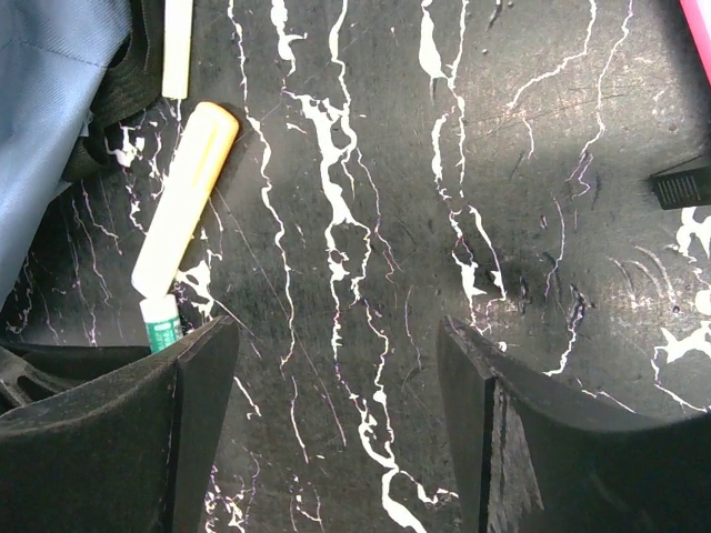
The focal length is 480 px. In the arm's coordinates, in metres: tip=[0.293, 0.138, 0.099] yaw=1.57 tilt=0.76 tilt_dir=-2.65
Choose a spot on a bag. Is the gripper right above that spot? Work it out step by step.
Bag: at (0, 61)
Spot straight below the gripper: (415, 271)
Gap right in the picture ≈ -0.168 m
Gap up in the picture ≈ 0.094 m
Picture right, in the arm's axes = (cos(yaw), sin(yaw)) = (cos(1.57), sin(1.57)) = (0.001, 1.000)
Picture up, in the arm's axes = (-sin(yaw), cos(yaw)) = (-1.000, 0.001)
Move = gap right × picture right + gap up × picture up = -0.168 × (0.001, 1.000) + 0.094 × (-1.000, 0.001) = (-0.094, -0.168) m
Target = tip + move = (0.293, 0.138) + (-0.094, -0.168) = (0.199, -0.030) m
Length of the move = √((-0.094)² + (-0.168)²) = 0.193 m
Lined up (within 0.02 m)? 0.193 ≥ 0.02, so no
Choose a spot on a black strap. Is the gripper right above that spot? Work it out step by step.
Black strap: at (128, 91)
Spot straight below the gripper: (415, 271)
Gap right in the picture ≈ -0.155 m
Gap up in the picture ≈ 0.088 m
Picture right, in the arm's axes = (cos(yaw), sin(yaw)) = (cos(1.57), sin(1.57)) = (0.001, 1.000)
Picture up, in the arm's axes = (-sin(yaw), cos(yaw)) = (-1.000, 0.001)
Move = gap right × picture right + gap up × picture up = -0.155 × (0.001, 1.000) + 0.088 × (-1.000, 0.001) = (-0.088, -0.155) m
Target = tip + move = (0.293, 0.138) + (-0.088, -0.155) = (0.205, -0.017) m
Length of the move = √((-0.088)² + (-0.155)²) = 0.178 m
Lined up (within 0.02 m)? 0.178 ≥ 0.02, so no
